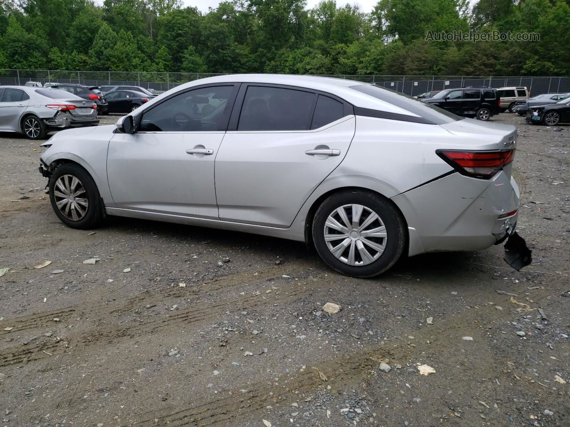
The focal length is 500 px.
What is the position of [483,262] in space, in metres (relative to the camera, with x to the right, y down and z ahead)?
(1.86, 0.46, 4.66)

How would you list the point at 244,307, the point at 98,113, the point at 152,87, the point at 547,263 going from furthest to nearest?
the point at 152,87
the point at 98,113
the point at 547,263
the point at 244,307

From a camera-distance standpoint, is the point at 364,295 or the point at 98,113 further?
the point at 98,113

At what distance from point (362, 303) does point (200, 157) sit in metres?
2.00

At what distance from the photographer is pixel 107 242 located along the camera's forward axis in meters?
5.19

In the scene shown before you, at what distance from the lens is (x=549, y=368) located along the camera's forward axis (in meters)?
2.96

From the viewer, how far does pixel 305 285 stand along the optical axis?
4.12 meters

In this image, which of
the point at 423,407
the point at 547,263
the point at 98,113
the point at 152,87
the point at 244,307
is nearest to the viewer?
the point at 423,407

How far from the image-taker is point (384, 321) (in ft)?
11.5

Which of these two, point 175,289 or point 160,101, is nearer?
point 175,289

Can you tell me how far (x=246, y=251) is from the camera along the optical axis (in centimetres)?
495

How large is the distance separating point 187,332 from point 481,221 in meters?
2.32

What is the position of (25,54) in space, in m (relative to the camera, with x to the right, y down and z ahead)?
(-30.49, -18.73, 58.47)

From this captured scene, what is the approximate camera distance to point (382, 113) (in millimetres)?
4086

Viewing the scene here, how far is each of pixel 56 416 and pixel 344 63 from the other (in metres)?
59.4

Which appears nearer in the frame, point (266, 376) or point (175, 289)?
point (266, 376)

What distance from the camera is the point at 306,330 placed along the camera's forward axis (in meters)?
3.39

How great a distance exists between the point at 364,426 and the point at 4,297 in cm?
296

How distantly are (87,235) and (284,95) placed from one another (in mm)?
2656

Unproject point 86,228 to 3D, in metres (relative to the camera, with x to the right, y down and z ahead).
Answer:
(-2.20, 0.17, 5.53)

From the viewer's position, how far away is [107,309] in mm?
3701

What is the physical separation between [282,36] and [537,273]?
7363 cm

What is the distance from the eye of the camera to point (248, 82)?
15.4 feet
